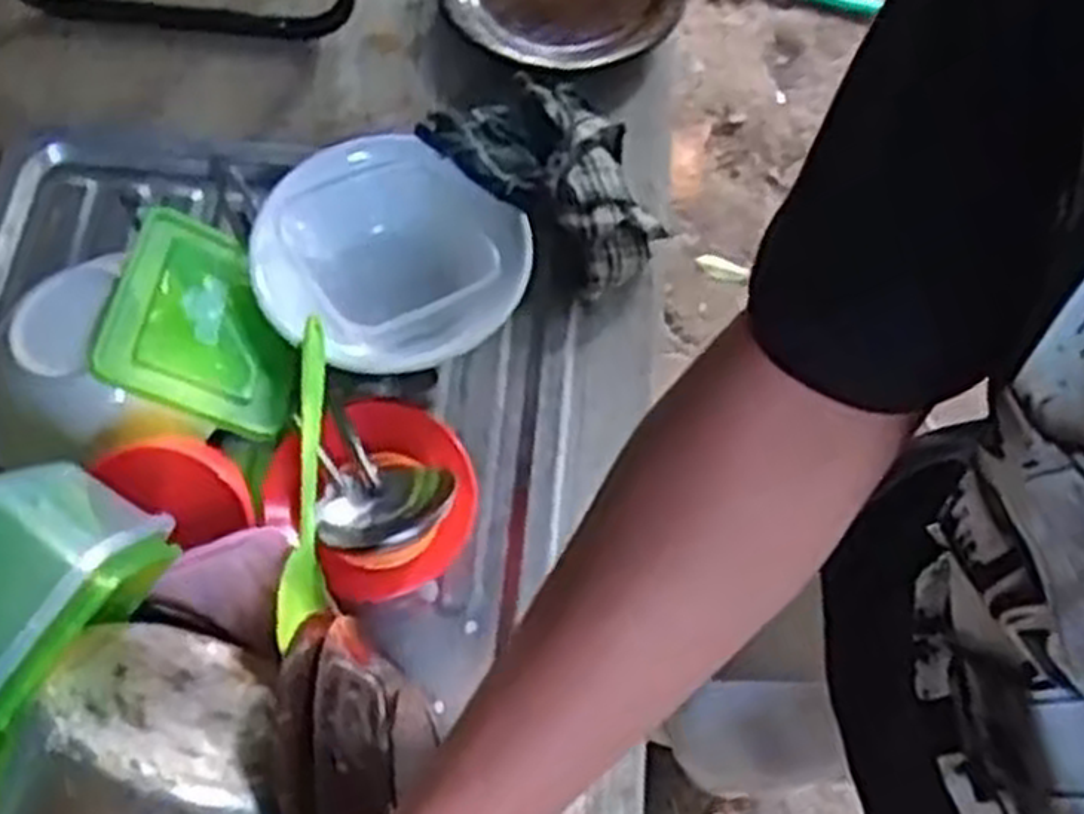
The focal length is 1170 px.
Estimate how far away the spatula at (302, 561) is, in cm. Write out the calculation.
Edge pixels: (318, 318), (285, 654)
Physical size ≈ 19.0 cm
Size in pixels = √((318 - 285)² + (654 - 318)²) = 338 px
Depth = focal length × physical size / size in pixels = 1170 × 19.0 / 338 = 65.8 cm
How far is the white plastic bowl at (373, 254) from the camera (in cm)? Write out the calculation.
Edge pixels: (247, 253), (534, 253)
Physical size ≈ 18.5 cm
Size in pixels = 534 - 247 = 287 px
Depth = focal length × physical size / size in pixels = 1170 × 18.5 / 287 = 75.4 cm
